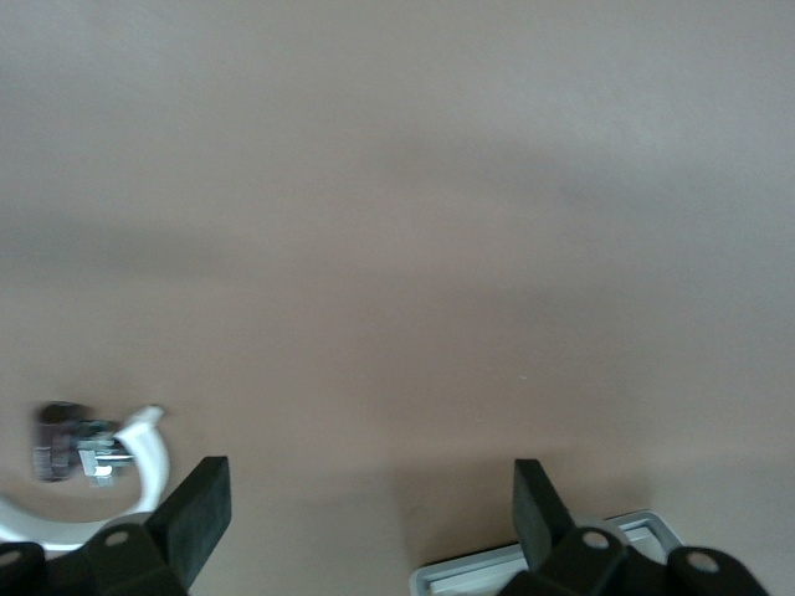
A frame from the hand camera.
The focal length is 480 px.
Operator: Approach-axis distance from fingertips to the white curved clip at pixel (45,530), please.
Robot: 25.6 centimetres
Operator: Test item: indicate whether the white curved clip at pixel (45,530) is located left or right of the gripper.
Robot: left
